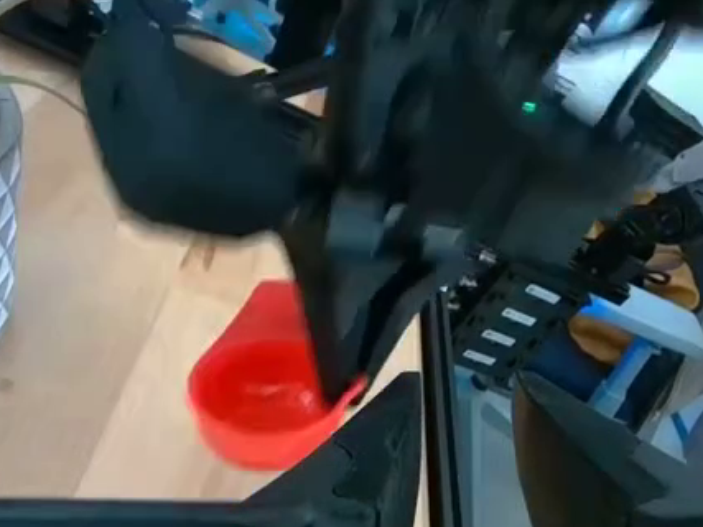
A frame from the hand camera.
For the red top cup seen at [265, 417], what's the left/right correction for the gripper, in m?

My estimate is 0.067 m left.

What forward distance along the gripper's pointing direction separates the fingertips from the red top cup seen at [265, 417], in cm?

8.0 cm ahead.

